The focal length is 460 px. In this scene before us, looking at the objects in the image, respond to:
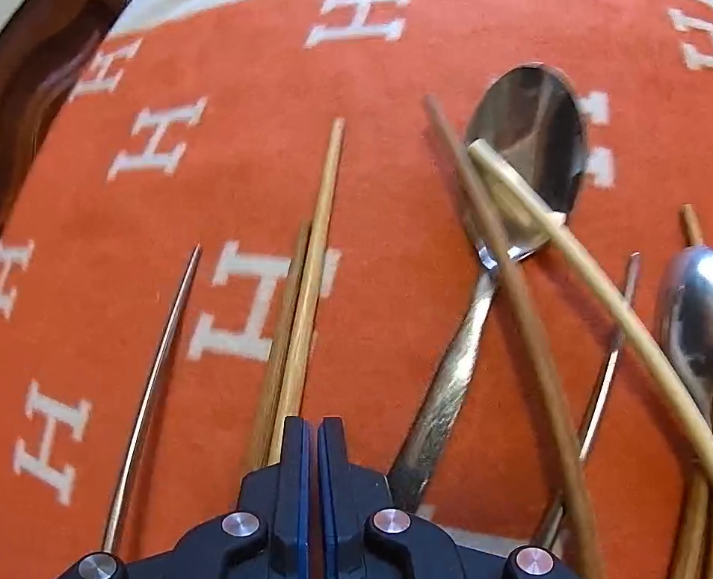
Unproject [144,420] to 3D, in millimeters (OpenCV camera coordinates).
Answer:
(-76, 47, 149)

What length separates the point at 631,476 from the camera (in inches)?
4.12

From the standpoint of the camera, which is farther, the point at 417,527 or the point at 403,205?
the point at 403,205

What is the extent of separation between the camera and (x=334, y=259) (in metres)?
0.152

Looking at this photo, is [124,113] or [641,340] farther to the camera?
[124,113]

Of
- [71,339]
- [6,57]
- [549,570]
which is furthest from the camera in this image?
[6,57]

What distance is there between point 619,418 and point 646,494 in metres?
0.024

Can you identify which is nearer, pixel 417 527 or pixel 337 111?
pixel 417 527

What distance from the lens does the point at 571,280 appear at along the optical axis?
12.9cm

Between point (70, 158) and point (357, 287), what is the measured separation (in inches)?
7.78

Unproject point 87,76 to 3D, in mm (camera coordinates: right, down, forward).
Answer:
(-181, -153, 254)

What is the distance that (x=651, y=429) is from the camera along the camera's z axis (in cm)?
10.7

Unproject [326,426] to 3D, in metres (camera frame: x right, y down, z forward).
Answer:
(-0.007, 0.035, 0.113)

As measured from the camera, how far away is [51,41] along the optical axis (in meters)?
0.315

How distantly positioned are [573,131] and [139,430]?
0.178 metres

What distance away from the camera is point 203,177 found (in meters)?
0.182

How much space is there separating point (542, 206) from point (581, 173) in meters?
0.018

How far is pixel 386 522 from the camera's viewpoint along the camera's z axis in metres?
0.076

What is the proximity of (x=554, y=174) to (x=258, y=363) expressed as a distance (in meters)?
0.111

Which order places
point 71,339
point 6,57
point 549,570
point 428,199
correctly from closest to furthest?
point 549,570 → point 428,199 → point 71,339 → point 6,57

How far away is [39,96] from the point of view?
320 millimetres

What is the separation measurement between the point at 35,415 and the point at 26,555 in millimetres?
68

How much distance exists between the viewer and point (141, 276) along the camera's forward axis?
0.173m
